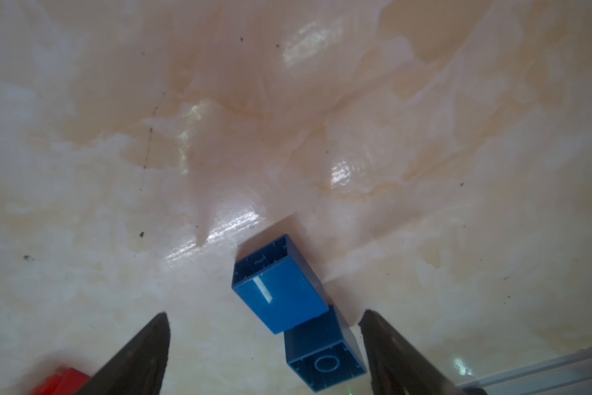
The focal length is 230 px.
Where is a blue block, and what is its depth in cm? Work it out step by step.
Pixel: (277, 285)
Edge pixels: (254, 252), (301, 323)
Size in the image = √((301 - 254)² + (323 - 252)²) = 85 px
Physical size ≈ 4.1 cm
Depth = focal length × physical size / size in the image = 230 × 4.1 / 85 = 11.1 cm
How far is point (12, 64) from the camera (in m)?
0.080
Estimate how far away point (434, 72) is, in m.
0.084
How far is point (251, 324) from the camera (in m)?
0.140
